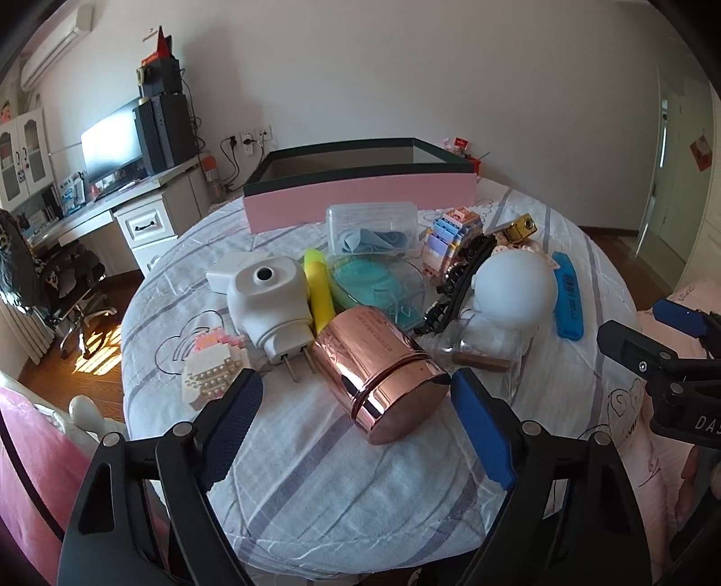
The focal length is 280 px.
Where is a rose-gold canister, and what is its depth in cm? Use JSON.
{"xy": [378, 369], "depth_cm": 10.3}
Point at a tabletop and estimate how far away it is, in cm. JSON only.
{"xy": [316, 496], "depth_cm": 9.7}
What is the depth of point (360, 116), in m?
1.222
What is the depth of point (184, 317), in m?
0.194
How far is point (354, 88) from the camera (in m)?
1.123
